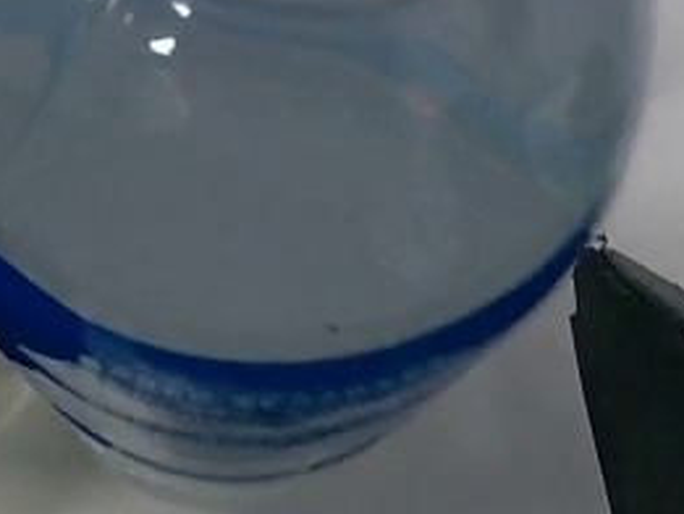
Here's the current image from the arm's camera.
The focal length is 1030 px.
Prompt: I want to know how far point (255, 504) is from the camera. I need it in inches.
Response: I'd estimate 9 in.

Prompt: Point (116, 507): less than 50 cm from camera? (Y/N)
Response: Y

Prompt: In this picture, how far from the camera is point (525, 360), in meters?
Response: The depth is 0.23 m.

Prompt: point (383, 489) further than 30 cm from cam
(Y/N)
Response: N

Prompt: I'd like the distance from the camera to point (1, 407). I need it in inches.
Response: Estimated at 8 in.

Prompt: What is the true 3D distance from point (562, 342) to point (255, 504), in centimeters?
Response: Somewhere around 8 cm.

